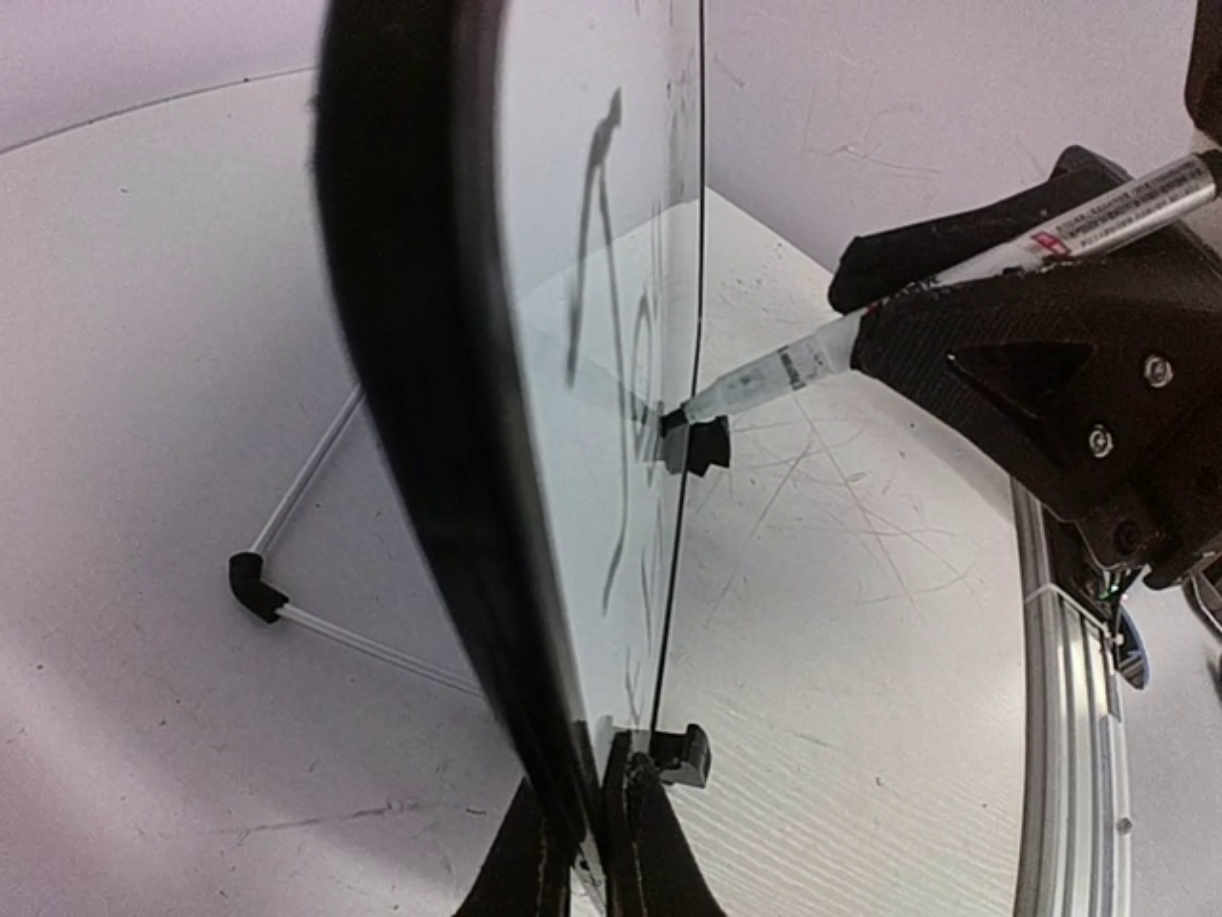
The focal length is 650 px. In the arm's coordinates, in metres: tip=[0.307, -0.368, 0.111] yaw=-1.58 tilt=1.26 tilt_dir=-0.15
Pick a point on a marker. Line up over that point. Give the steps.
Marker: pixel (829, 348)
Where the gripper would land: (451, 860)
Offset right in the image ≈ 0.023 m
Offset up in the image ≈ 0.060 m
Image right, in the arm's axes = (cos(yaw), sin(yaw)) = (cos(-1.58), sin(-1.58)) = (-0.009, -1.000)
Image up, in the arm's axes = (-sin(yaw), cos(yaw)) = (1.000, -0.009)
Move = offset right × image right + offset up × image up = 0.023 × (-0.009, -1.000) + 0.060 × (1.000, -0.009) = (0.060, -0.024) m
Goal = tip + move = (0.307, -0.368) + (0.060, -0.024) = (0.367, -0.392) m
Length of the move = √(0.060² + (-0.024)²) = 0.065 m
Lined up to begin with (within 0.02 m)? 0.065 ≥ 0.02, so no
